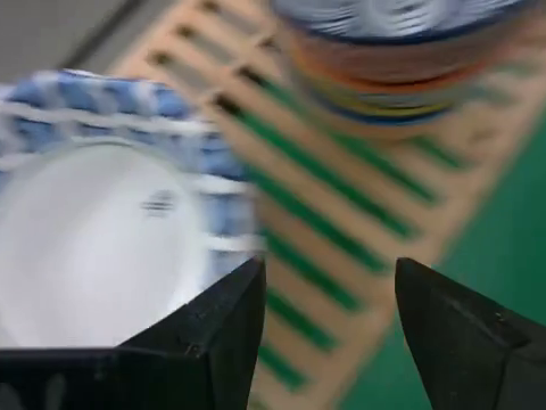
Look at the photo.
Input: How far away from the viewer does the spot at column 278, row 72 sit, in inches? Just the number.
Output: 9.9
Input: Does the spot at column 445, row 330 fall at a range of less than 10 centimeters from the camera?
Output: Yes
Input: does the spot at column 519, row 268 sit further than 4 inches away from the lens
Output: Yes
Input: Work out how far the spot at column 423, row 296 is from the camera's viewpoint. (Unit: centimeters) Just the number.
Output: 8.3
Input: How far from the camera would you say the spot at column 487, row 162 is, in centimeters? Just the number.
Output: 21.7
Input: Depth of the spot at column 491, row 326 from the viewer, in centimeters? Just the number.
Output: 6.2
